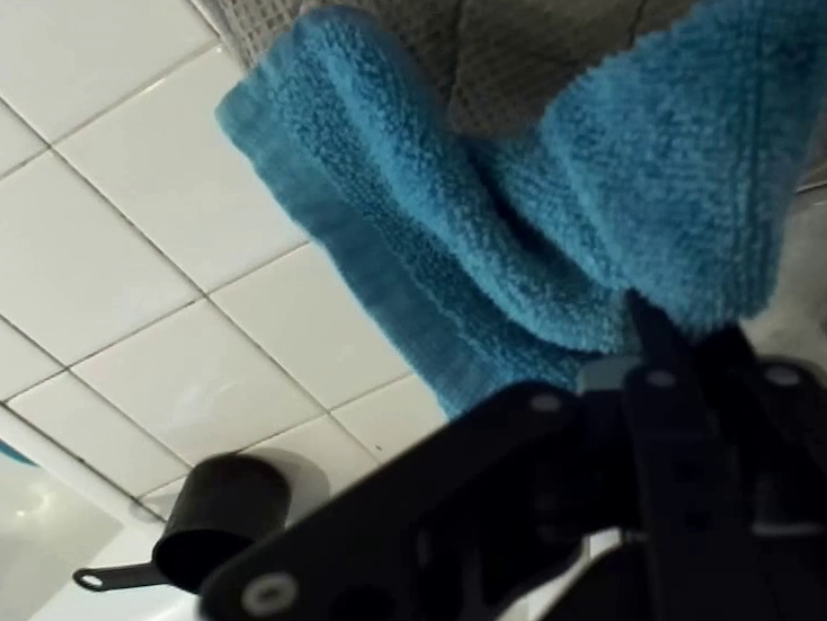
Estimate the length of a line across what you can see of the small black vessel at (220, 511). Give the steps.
Physical size ≈ 12.7 cm
Edges: (117, 589), (279, 468)
Apparent size = √((279 - 117)² + (589 - 468)²) = 202 px
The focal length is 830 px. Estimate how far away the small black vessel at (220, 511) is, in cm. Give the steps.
Depth = focal length · physical size / apparent size = 830 · 12.7 / 202 = 52.2 cm
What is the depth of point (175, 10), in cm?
37.7
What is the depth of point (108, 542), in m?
0.828
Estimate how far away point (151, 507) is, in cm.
58.7
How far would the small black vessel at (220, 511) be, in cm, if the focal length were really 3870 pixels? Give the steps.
Depth = focal length · physical size / apparent size = 3870 · 12.7 / 202 = 243.3 cm
